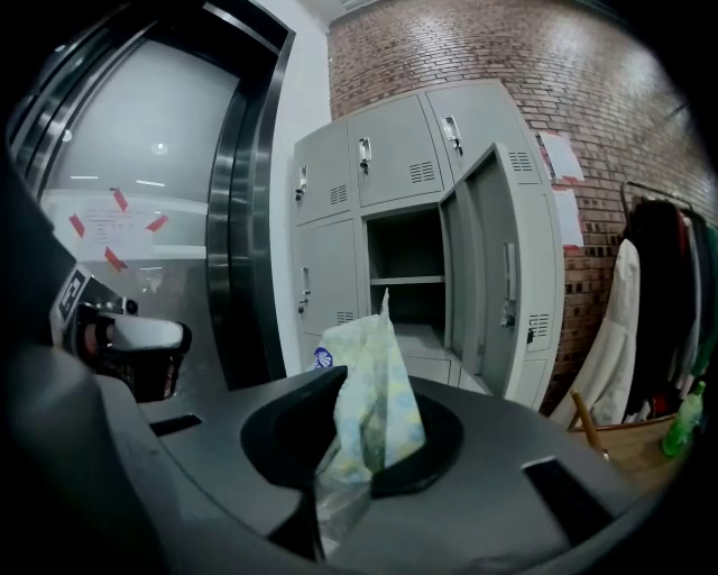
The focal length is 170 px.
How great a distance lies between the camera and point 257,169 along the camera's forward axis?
530mm

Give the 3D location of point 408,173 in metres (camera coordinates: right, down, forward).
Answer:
(0.155, -0.340, 0.448)

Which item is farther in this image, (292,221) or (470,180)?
(292,221)

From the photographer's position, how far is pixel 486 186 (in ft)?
0.775

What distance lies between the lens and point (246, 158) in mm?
554

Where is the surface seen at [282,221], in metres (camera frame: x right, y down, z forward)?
(-0.327, -0.277, 0.674)

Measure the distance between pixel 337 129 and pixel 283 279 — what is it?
2.176 feet

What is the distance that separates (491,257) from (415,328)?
479 millimetres

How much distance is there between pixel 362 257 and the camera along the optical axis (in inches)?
21.35

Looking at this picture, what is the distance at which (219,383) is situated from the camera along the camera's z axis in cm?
55.7

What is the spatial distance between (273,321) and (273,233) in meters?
0.355

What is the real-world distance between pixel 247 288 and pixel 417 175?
69.0 centimetres

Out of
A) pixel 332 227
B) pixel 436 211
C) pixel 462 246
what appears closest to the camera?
pixel 462 246

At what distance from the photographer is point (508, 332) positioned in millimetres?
211

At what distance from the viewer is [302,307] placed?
650mm

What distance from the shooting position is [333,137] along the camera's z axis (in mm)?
557

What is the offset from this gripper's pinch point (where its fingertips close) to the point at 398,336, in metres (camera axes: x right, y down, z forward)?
(0.159, 0.135, 0.500)

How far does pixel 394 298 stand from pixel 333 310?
0.389 meters

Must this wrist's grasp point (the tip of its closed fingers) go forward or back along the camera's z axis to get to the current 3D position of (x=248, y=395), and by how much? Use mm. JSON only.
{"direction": "back", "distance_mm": 50}

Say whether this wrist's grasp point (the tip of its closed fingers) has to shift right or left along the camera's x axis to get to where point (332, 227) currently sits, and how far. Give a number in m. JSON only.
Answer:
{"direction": "left", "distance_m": 0.083}

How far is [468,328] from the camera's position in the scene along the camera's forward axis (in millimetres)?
328

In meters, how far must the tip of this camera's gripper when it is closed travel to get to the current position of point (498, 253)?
0.298

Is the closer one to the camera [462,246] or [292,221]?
[462,246]

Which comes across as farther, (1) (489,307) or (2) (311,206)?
(2) (311,206)

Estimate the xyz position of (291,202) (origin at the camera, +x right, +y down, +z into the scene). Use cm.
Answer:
(-29.4, -36.8, 67.9)

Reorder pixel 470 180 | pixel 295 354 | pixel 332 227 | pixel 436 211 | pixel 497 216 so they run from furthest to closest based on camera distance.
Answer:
1. pixel 295 354
2. pixel 332 227
3. pixel 436 211
4. pixel 470 180
5. pixel 497 216

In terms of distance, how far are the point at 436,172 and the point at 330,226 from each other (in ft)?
1.281
